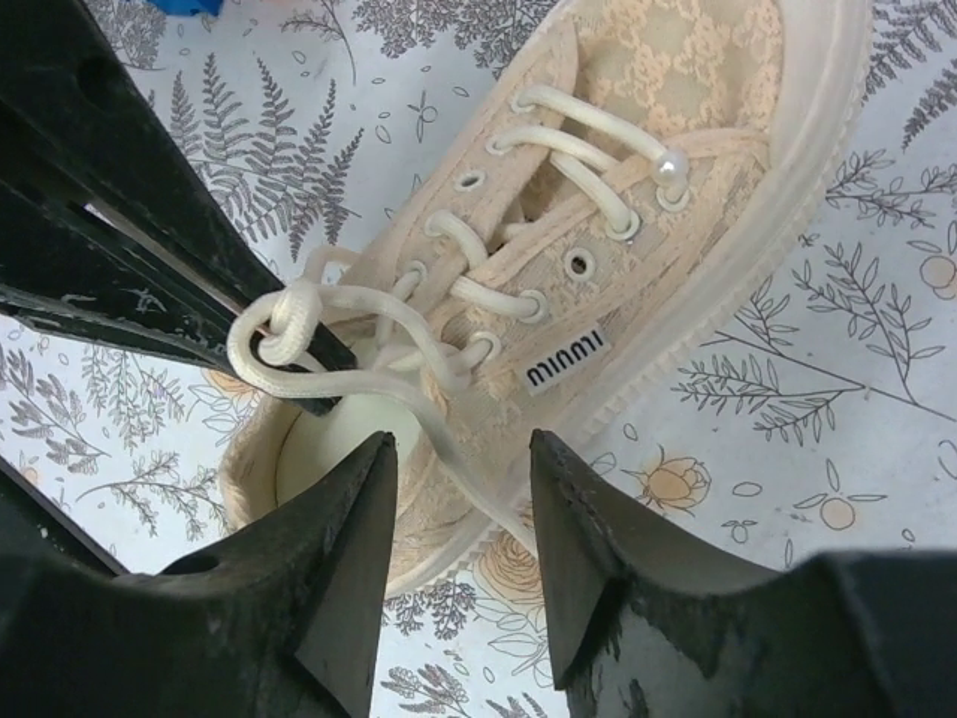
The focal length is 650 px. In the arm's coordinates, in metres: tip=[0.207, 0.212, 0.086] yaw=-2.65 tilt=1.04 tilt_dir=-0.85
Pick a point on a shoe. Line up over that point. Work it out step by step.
Shoe: pixel (615, 202)
Where the gripper would land: (493, 445)
Error right in the picture ≈ 0.034 m
Error up in the picture ≈ 0.060 m
Picture right, in the arm's axes = (cos(yaw), sin(yaw)) = (cos(-2.65), sin(-2.65)) = (-0.882, -0.472)
Picture up, in the arm's axes = (-sin(yaw), cos(yaw)) = (0.472, -0.882)
Move = error right × picture right + error up × picture up = 0.034 × (-0.882, -0.472) + 0.060 × (0.472, -0.882) = (-0.002, -0.069) m
New position = tip + move = (0.207, 0.212) + (-0.002, -0.069) = (0.205, 0.143) m
Distance to move = √((-0.002)² + (-0.069)²) = 0.069 m
Lined up to begin with (within 0.02 m)? 0.069 ≥ 0.02, so no
